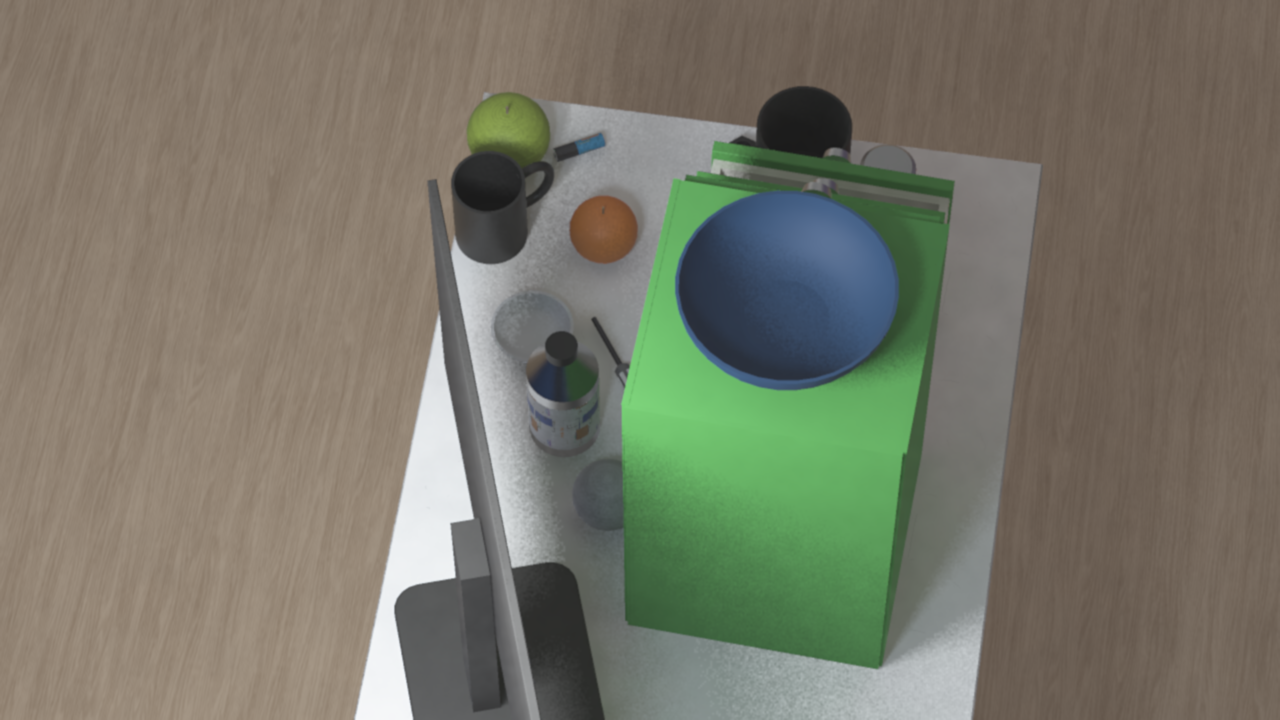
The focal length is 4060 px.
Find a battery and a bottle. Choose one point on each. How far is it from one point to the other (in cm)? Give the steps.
Battery: pixel (579, 147), depth ≈ 394.5 cm
Bottle: pixel (563, 396), depth ≈ 369.7 cm
Offset in the image plane ≈ 24.0 cm
Depth offset = 394.5 - 369.7 = 24.8 cm
Total distance = sqrt(offset in the image plane^2 + depth offset^2) = sqrt(24.0^2 + 24.8^2) = 34.5 cm
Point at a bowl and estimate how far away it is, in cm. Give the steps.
Position in the image: (528, 322)
Edges: (495, 343), (561, 302)
Span in the image = sqrt((561 - 495)^2 + (343 - 302)^2) = 78 px
True span ≈ 7.5 cm
Depth = focal length * true span / span in the image = 4060 * 7.5 / 78 = 390.4 cm
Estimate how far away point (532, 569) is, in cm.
372.5
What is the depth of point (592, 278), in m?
3.89
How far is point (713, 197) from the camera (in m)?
3.45
